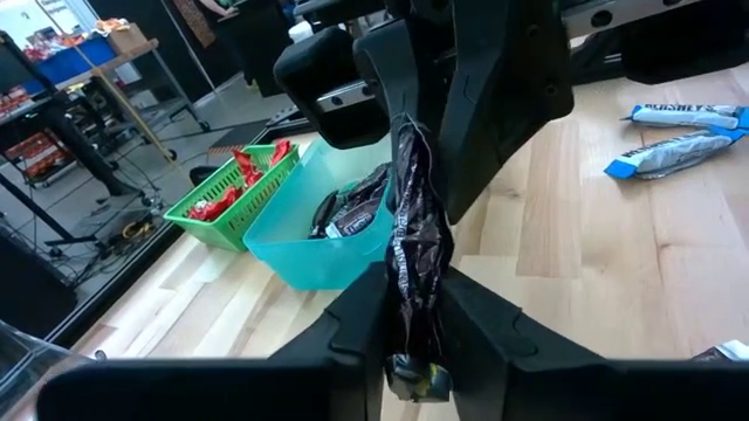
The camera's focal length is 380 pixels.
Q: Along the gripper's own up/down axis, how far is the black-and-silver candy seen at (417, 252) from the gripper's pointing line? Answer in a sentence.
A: Measured in the wrist cam image, the black-and-silver candy seen at (417, 252)'s vertical distance from the end effector's aim line is 1.3cm up.
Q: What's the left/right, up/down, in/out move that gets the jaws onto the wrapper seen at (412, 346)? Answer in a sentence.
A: Relative to the gripper's fingertips, the wrapper seen at (412, 346) is positioned 0.2cm left, 0.2cm down and 2.6cm back.
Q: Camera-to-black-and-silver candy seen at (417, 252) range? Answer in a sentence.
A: In this image, the depth of the black-and-silver candy seen at (417, 252) is roughly 9.6cm.
